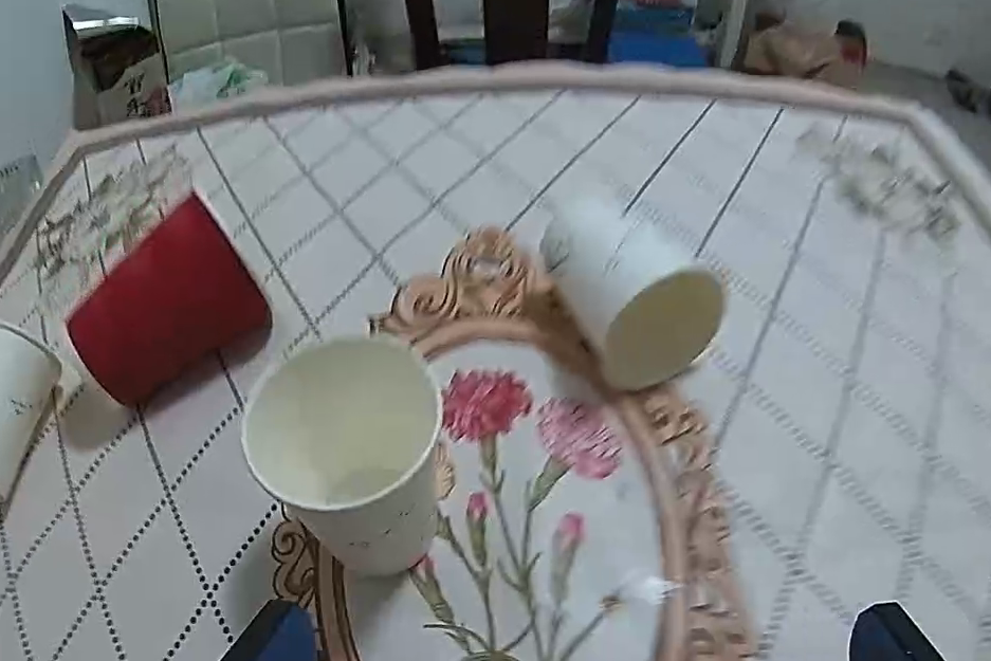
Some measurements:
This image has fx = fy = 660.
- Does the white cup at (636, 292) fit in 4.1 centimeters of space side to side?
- no
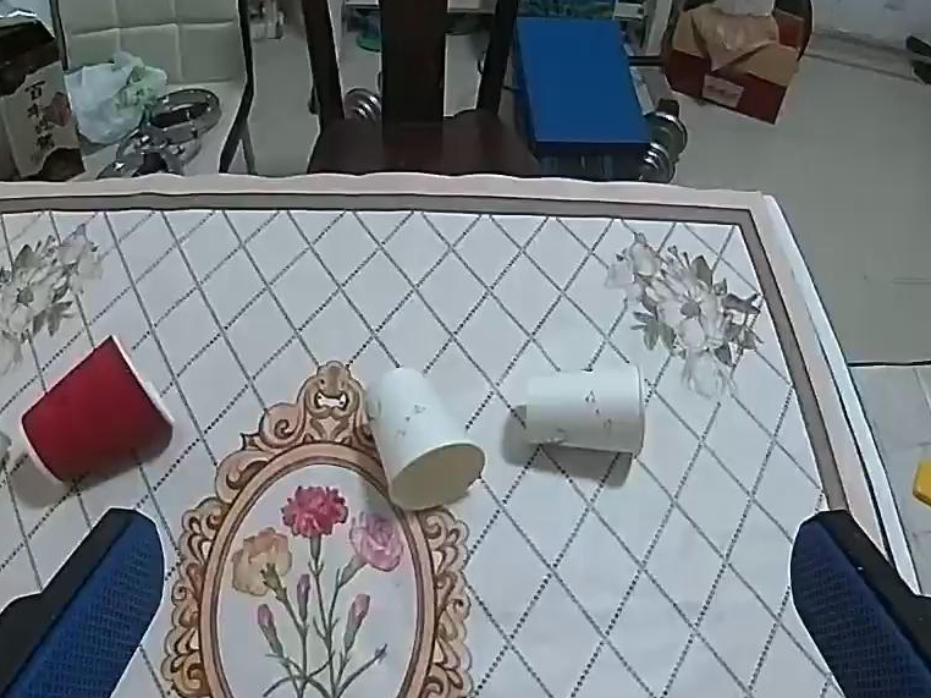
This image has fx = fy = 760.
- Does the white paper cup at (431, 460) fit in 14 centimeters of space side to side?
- yes
